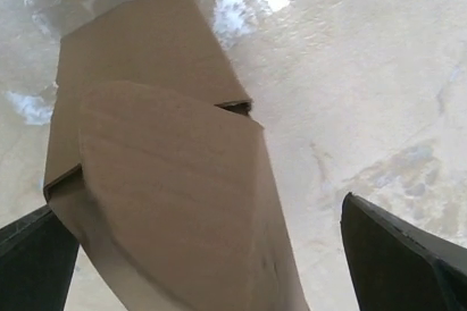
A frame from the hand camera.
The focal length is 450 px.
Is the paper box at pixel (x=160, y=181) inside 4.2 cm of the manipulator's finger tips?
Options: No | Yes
No
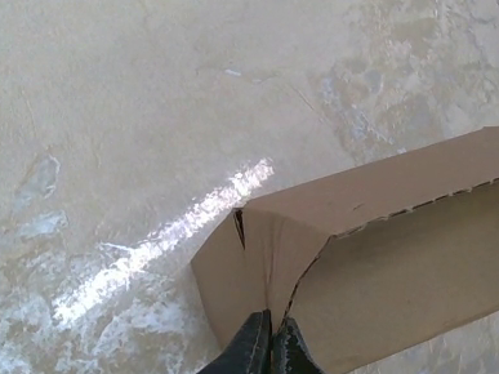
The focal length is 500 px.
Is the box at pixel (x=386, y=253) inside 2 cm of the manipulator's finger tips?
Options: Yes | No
No
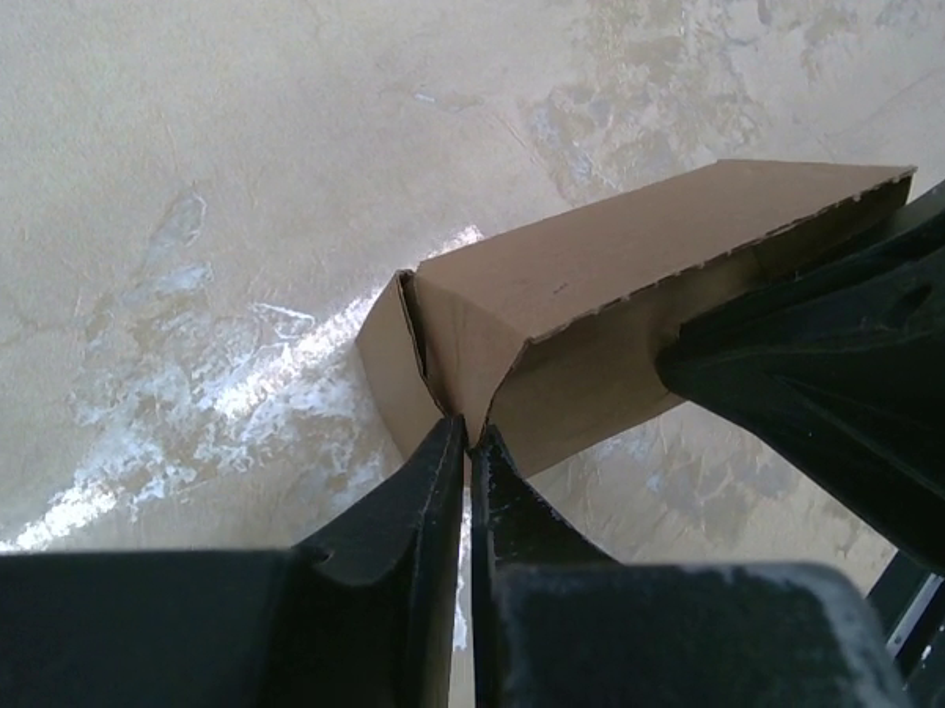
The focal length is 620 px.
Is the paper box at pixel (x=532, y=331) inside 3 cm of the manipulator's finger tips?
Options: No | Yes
No
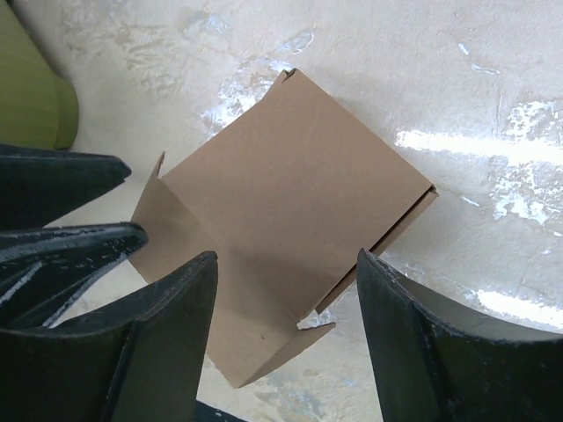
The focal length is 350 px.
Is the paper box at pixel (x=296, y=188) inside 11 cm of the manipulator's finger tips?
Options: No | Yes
Yes
